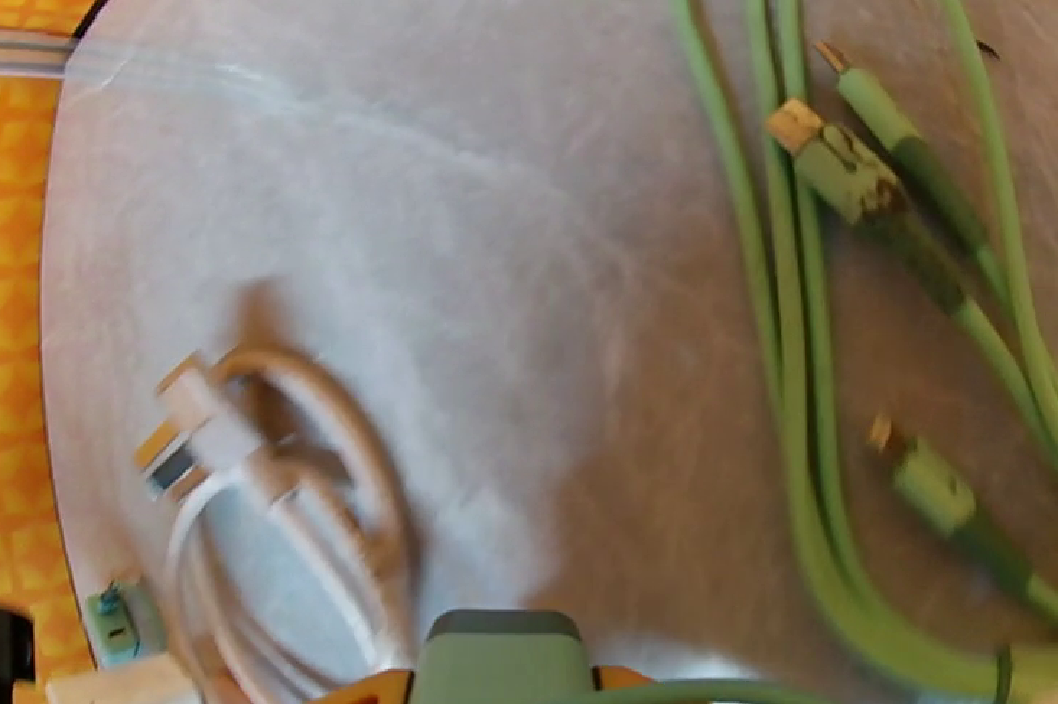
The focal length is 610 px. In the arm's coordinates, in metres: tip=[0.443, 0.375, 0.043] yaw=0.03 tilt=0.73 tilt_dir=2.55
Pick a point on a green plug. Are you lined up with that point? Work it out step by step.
Green plug: pixel (504, 652)
Spot straight below the gripper: (594, 615)
Offset right in the picture ≈ 0.003 m
Offset up in the picture ≈ 0.010 m, after correcting for the viewing angle (in raw pixels, the point is below the landing spot)
Picture right, in the arm's axes = (cos(yaw), sin(yaw)) = (cos(0.03), sin(0.03)) = (1.000, 0.030)
Picture up, in the arm's axes = (-sin(yaw), cos(yaw)) = (-0.030, 1.000)
Move = offset right · picture right + offset up · picture up = 0.003 · (1.000, 0.030) + 0.010 · (-0.030, 1.000) = (0.003, 0.010) m
Goal = tip + move = (0.443, 0.375) + (0.003, 0.010) = (0.446, 0.385) m
Length of the move = √(0.003² + 0.010²) = 0.010 m
Lined up (within 0.02 m)? 0.010 < 0.02, so yes
